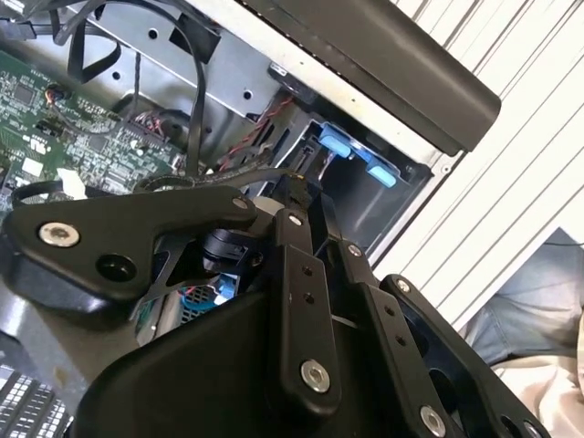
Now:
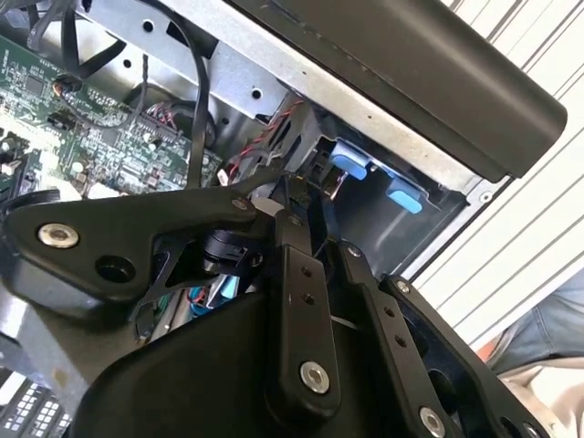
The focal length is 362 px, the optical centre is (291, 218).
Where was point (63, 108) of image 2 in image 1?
[51, 116]
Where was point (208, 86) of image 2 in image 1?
[205, 86]
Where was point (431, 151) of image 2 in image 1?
[402, 129]
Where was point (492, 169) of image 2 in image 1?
[450, 144]
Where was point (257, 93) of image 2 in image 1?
[248, 94]
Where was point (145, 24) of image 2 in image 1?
[150, 32]
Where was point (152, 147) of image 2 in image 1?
[140, 152]
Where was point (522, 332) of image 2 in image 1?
[482, 335]
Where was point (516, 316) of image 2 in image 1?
[475, 310]
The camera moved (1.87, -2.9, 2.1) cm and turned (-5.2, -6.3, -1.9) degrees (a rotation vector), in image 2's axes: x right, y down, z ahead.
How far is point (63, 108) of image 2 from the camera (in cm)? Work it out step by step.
In image 1: (51, 116)
Lens distortion: small
Without the rotation = (51, 116) rotated by (5.2, 6.3, 1.9) degrees = (102, 80)
Shift in x = 102 - 63 = 39 px
Pixels from centre = 102 - 291 = -189 px
Depth = (focal length · move right - pixels from centre · move ahead) / shift = (362 · 1.87 - (-189) · 2.1) / 39 = (676.94 - (-396.9)) / 39 = 1073.84 / 39 = 27.5 cm
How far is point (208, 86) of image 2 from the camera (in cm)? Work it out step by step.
In image 1: (205, 86)
Lens distortion: small
Without the rotation = (205, 86) rotated by (5.2, 6.3, 1.9) degrees = (249, 48)
Shift in x = 249 - 208 = 41 px
Pixels from centre = 249 - 291 = -42 px
Depth = (focal length · move right - pixels from centre · move ahead) / shift = (362 · 1.87 - (-42) · 2.1) / 41 = (676.94 - (-88.2)) / 41 = 765.14 / 41 = 18.7 cm
